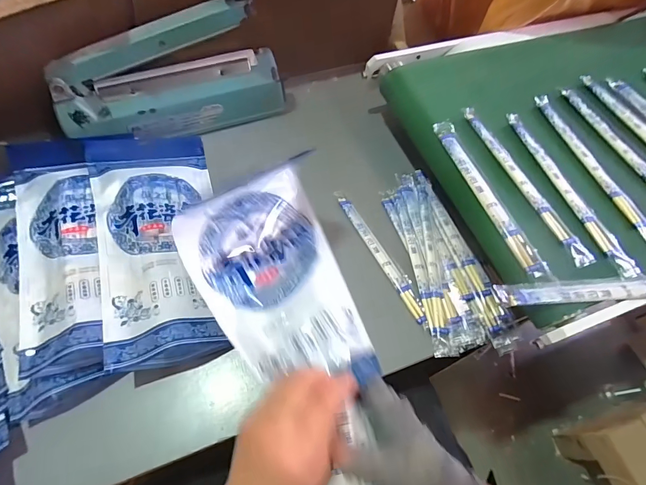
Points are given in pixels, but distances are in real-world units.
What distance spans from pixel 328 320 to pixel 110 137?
41.3cm

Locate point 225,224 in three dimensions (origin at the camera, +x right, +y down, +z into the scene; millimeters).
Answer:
(-100, -19, 371)

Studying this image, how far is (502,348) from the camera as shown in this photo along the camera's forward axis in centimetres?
39.9

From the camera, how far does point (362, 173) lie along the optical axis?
1.860 feet

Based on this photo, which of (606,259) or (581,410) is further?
(581,410)

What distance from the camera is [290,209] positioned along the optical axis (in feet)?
1.319

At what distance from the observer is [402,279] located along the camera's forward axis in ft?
1.438

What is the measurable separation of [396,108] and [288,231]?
246 mm

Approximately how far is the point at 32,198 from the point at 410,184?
479mm

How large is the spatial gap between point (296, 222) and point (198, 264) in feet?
0.363

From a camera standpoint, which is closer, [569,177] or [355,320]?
[355,320]

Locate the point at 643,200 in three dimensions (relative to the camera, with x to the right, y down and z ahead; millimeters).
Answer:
(351, -46, 394)

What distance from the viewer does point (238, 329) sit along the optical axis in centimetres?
33.9

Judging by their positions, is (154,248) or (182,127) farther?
(182,127)

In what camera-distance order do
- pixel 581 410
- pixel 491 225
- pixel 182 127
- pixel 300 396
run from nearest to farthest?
pixel 300 396 → pixel 491 225 → pixel 182 127 → pixel 581 410

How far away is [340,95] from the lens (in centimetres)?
58.9

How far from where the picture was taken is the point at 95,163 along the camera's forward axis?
47.4cm

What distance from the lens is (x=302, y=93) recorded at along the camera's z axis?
605 millimetres

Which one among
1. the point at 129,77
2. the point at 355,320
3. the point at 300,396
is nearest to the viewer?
the point at 300,396

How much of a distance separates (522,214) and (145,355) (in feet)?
1.354

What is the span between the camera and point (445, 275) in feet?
1.412

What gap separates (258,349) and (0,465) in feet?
0.833

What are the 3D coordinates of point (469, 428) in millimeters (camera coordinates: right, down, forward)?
(363, 459, 891)
